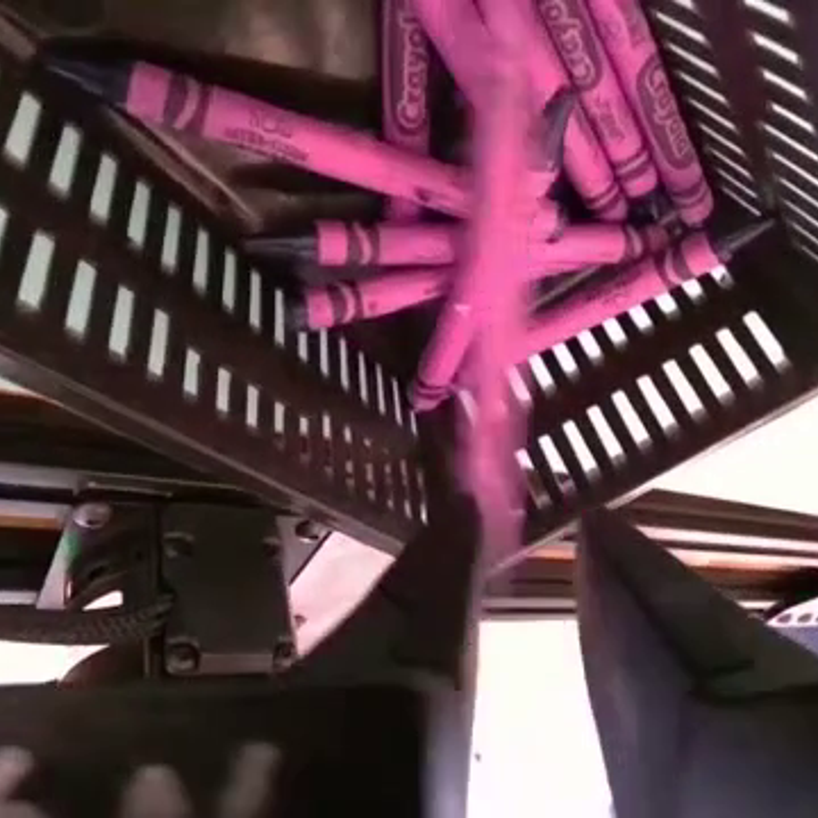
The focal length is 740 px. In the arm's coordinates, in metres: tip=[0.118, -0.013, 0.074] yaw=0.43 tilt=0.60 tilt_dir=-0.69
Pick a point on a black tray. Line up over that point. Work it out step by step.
Black tray: at (410, 276)
Spot straight below the gripper: (411, 220)
Offset right in the image ≈ -0.001 m
Offset up in the image ≈ -0.015 m
Image right, in the arm's axes = (cos(yaw), sin(yaw)) = (cos(0.43), sin(0.43)) = (0.909, 0.417)
Image up, in the arm's axes = (-sin(yaw), cos(yaw)) = (-0.417, 0.909)
Move = offset right * image right + offset up * image up = -0.001 * (0.909, 0.417) + (-0.015) * (-0.417, 0.909) = (0.005, -0.014) m
Target = tip + move = (0.118, -0.013) + (0.005, -0.014) = (0.123, -0.027) m
Distance to move = sqrt(0.005^2 + (-0.014)^2) = 0.015 m
Already lined up (within 0.02 m)? 0.015 < 0.02, so yes
